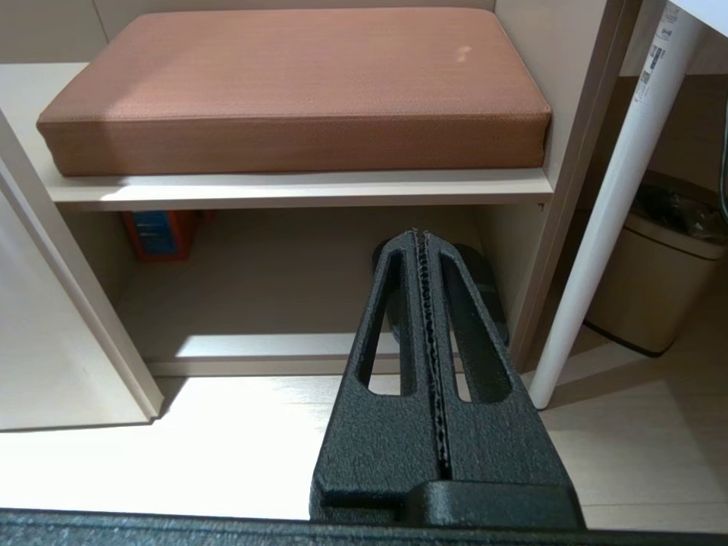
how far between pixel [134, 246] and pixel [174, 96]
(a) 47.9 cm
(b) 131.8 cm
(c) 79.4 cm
a
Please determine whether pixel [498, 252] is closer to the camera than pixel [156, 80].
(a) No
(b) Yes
a
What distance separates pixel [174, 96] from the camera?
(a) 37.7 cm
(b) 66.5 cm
b
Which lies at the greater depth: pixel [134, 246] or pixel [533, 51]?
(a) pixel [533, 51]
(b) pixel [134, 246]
b
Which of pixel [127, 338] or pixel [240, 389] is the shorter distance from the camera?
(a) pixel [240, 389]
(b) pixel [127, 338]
b
